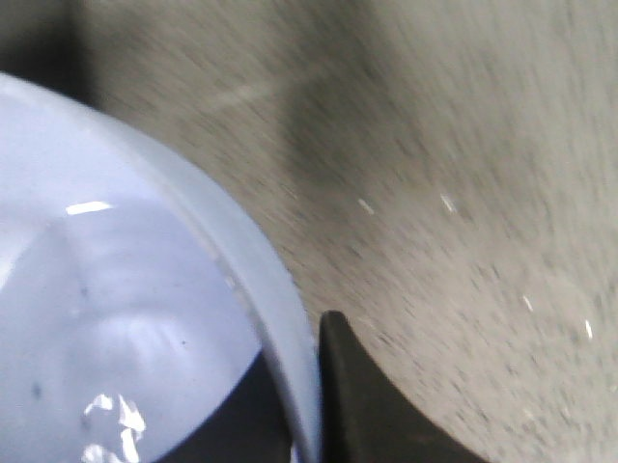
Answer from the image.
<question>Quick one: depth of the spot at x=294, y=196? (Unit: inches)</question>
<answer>9.1 in</answer>
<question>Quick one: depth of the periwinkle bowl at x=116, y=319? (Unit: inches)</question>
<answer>6.5 in</answer>
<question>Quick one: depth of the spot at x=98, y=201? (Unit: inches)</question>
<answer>6.3 in</answer>
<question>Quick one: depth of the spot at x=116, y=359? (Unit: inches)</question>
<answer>6.5 in</answer>
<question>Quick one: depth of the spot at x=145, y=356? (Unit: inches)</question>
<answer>6.4 in</answer>
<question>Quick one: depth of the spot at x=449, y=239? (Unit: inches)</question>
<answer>8.0 in</answer>
